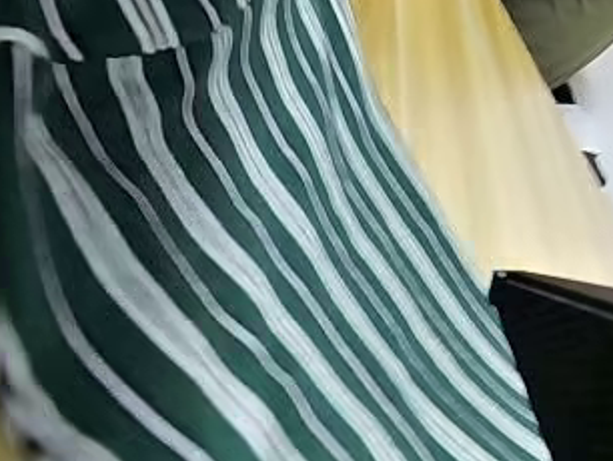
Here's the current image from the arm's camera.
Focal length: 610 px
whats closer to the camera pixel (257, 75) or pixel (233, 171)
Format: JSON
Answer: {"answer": "pixel (233, 171)"}
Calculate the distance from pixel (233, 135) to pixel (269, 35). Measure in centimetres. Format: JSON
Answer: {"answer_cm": 6.5}
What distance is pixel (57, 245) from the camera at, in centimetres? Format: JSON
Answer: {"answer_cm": 12.3}
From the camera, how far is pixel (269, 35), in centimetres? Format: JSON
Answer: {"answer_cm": 23.5}
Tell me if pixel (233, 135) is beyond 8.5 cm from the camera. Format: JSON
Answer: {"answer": true}
